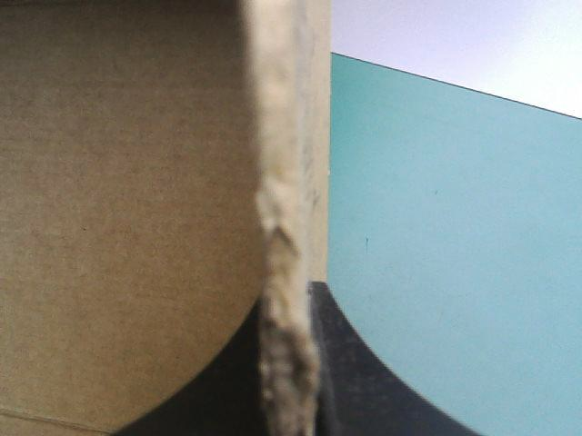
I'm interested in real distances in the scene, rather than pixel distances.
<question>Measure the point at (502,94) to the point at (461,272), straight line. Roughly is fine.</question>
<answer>around 21 centimetres</answer>
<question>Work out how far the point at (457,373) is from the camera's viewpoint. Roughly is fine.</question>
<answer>around 39 centimetres</answer>
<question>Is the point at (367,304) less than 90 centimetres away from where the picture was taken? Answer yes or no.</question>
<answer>yes</answer>
